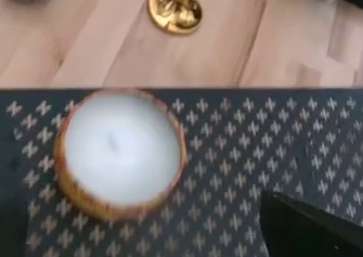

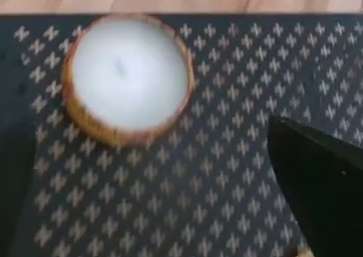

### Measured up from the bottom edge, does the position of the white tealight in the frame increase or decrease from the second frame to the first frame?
decrease

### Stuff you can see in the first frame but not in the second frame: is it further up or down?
up

